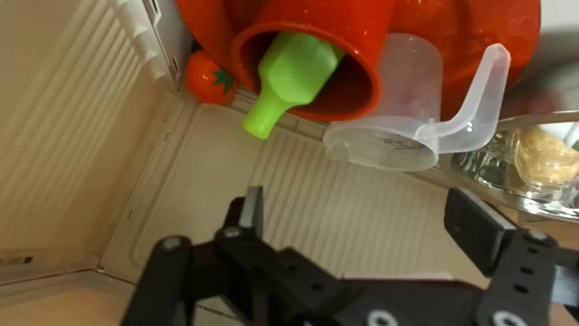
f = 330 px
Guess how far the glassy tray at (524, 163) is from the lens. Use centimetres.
About 23.4 centimetres from the camera.

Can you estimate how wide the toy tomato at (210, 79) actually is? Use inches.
About 2.3 inches across.

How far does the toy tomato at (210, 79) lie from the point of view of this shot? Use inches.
Maybe 13.4 inches.

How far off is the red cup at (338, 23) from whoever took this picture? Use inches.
Approximately 6.1 inches.

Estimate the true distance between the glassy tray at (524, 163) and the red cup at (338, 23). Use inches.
Close to 6.9 inches.

